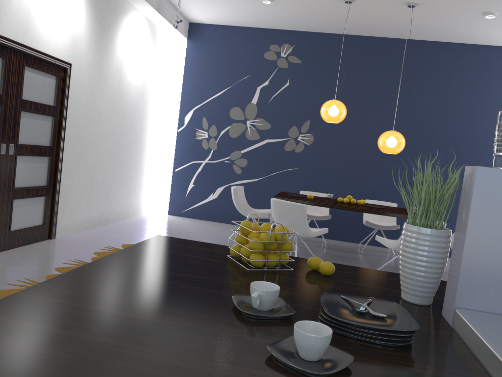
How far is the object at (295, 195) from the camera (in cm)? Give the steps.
Edges: (286, 194), (306, 196)
Actual span ≈ 26.9 cm
Span in the image = √((306 − 286)² + (196 − 194)²) = 20 px
Focal length ≈ 430 px
Distance from the camera = focal length × actual span / span in the image = 430 × 26.9 / 20 = 578.4 cm
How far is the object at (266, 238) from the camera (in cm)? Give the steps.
Edges: (259, 238), (275, 238)
Actual span ≈ 5.9 cm
Span in the image = 275 − 259 = 16 px
Distance from the camera = focal length × actual span / span in the image = 430 × 5.9 / 16 = 158.6 cm
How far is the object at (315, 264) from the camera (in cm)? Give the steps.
Edges: (308, 259), (319, 265)
Actual span ≈ 4.8 cm
Span in the image = √((319 − 308)² + (265 − 259)²) = 13 px
Distance from the camera = focal length × actual span / span in the image = 430 × 4.8 / 13 = 158.8 cm
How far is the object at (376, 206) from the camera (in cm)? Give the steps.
Edges: (365, 204), (385, 208)
Actual span ≈ 27.5 cm
Span in the image = √((385 − 365)² + (208 − 204)²) = 20 px
Distance from the camera = focal length × actual span / span in the image = 430 × 27.5 / 20 = 591.2 cm
